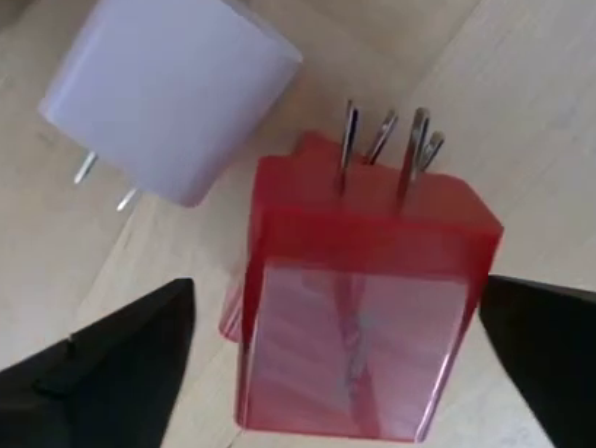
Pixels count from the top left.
As viewed by the camera, the pale pink plug block at <168, 97> sits, relative to the gripper fingers, on the left.
The way the pale pink plug block at <168, 97> must go, vertically in the frame, to land at the red plug block at <353, 337> is down.
In this photo, the way the red plug block at <353, 337> must go, left or right, to reach the pale pink plug block at <168, 97> is left.
